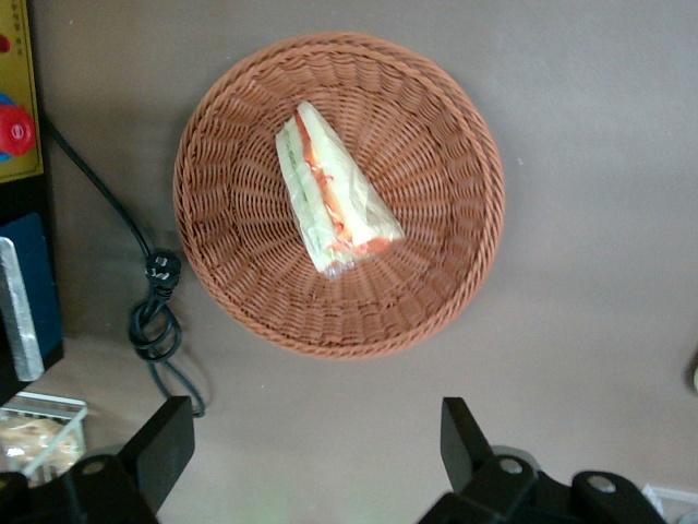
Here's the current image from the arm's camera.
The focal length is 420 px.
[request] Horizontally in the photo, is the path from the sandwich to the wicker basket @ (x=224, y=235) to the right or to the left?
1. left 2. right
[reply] 1.
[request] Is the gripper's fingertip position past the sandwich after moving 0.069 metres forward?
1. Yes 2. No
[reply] 2.
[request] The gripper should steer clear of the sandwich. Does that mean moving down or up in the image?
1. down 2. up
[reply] 1.
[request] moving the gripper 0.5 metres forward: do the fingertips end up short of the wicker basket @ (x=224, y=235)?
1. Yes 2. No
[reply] 2.
